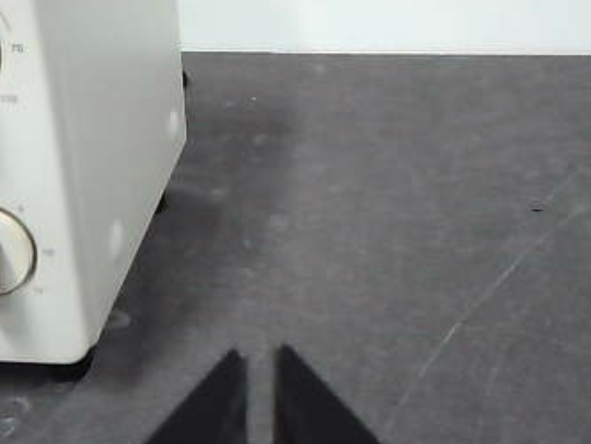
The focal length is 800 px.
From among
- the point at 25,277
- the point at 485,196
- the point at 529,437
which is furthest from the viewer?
the point at 485,196

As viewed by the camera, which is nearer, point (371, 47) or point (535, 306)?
point (535, 306)

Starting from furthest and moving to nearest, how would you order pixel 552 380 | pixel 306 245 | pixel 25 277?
pixel 306 245 → pixel 552 380 → pixel 25 277

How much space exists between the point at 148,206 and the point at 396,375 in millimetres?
142

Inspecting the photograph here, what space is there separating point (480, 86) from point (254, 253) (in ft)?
1.03

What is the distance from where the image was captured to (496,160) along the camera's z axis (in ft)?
1.76

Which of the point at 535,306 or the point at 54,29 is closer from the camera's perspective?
the point at 54,29

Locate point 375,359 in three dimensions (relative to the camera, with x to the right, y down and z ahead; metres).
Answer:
(0.035, 0.060, 0.357)

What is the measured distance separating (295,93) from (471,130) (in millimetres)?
146

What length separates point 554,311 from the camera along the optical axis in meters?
0.39

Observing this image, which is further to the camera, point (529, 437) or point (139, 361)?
point (139, 361)

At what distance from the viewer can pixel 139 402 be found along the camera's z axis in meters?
0.33

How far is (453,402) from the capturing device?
335 millimetres

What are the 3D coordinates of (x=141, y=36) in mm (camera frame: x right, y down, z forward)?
(-70, -84, 356)

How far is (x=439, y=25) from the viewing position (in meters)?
0.72

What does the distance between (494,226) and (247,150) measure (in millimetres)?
176

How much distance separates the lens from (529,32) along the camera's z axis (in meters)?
0.72

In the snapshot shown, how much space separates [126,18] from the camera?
0.33m

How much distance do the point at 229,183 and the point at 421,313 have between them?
16.8 centimetres

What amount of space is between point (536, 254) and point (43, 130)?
28.0cm

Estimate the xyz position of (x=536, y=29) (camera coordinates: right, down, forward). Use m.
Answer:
(0.215, -0.172, 0.720)

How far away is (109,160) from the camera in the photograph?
0.32 metres

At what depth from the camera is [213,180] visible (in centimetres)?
50.7
